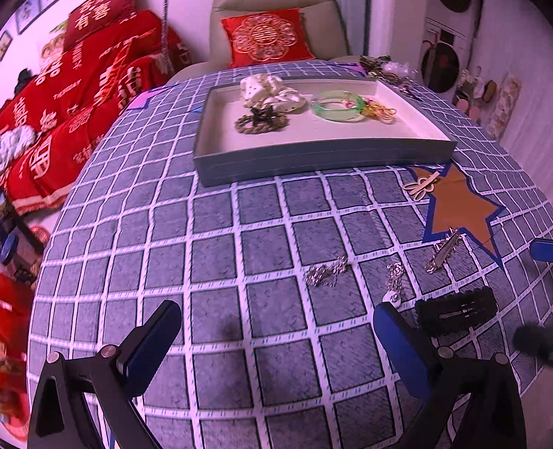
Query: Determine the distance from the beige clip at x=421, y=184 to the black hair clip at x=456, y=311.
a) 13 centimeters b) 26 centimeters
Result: a)
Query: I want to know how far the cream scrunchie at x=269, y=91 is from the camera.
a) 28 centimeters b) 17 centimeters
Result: a)
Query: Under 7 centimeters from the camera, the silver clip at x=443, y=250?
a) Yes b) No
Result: b)
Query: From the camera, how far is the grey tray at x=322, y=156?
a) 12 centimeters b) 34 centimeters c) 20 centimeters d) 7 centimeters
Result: c)
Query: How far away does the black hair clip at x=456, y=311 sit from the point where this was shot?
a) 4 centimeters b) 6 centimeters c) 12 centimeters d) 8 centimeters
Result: c)
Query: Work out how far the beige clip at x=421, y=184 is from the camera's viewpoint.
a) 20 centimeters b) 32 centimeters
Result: a)
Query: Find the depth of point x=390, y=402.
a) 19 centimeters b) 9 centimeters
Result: b)
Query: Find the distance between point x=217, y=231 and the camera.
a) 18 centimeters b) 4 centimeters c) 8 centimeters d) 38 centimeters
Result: a)
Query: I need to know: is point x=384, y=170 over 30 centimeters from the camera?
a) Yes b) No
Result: b)
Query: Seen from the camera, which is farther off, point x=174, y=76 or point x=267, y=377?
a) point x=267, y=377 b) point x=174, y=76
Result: b)
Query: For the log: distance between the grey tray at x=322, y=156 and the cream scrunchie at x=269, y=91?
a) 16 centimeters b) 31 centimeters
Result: a)
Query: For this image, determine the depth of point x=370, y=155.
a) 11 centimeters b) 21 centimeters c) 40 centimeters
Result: b)
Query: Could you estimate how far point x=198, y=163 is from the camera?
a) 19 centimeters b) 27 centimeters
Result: a)
